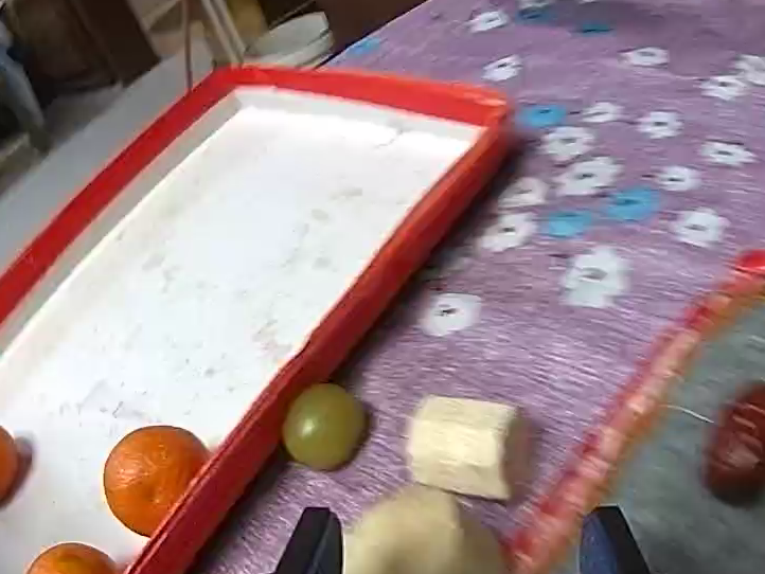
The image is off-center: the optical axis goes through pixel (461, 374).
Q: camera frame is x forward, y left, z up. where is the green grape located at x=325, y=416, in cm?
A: 19.0, 3.8, -1.6
